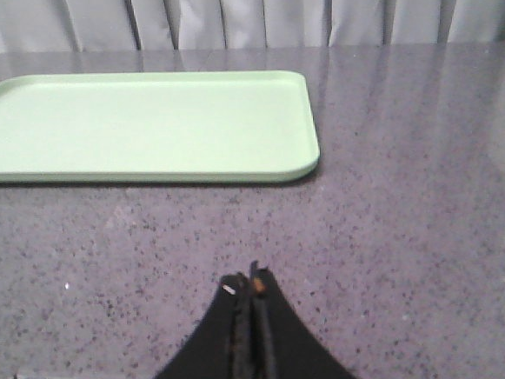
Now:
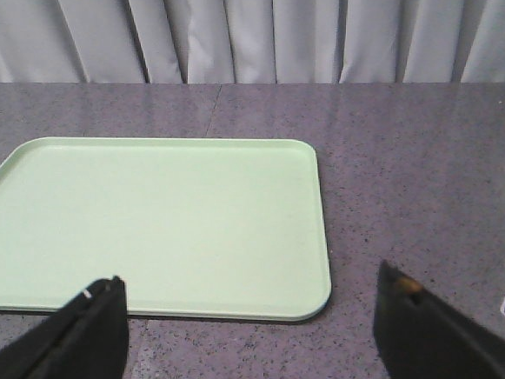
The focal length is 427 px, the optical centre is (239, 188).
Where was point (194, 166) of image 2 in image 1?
[181, 92]
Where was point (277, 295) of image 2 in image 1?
[264, 167]
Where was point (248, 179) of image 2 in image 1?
[236, 99]
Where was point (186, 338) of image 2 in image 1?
[167, 199]
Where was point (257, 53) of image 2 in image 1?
[247, 16]
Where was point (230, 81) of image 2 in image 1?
[221, 46]
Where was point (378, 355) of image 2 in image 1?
[370, 204]
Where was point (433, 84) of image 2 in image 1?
[420, 44]
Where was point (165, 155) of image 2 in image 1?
[153, 87]
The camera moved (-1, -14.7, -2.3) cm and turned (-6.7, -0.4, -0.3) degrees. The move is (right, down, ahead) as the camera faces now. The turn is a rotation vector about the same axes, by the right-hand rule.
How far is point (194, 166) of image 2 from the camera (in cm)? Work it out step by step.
Match in image 1: (181, 92)
Lens distortion: small
Corrected for the turn = (181, 92) rotated by (6.7, 0.4, 0.3) degrees = (183, 38)
Parallax in y = 38 − 166 = -128 px
Pixels from centre = 38 − 188 = -150 px
Depth = (focal length × move down − pixels from centre × move ahead) / parallax = (427 × (-14.7) − (-150) × (-2.3)) / (-128) = (-6276.9 − 345) / (-128) = -6621.9 / (-128) = 51.7 cm
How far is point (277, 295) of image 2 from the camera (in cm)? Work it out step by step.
Match in image 1: (264, 167)
Lens distortion: small
Corrected for the turn = (264, 167) rotated by (6.7, 0.4, 0.3) degrees = (268, 117)
Parallax in y = 117 − 295 = -178 px
Pixels from centre = 117 − 188 = -71 px
Depth = (focal length × move down − pixels from centre × move ahead) / parallax = (427 × (-14.7) − (-71) × (-2.3)) / (-178) = (-6276.9 − 163.3) / (-178) = -6440.2 / (-178) = 36.2 cm
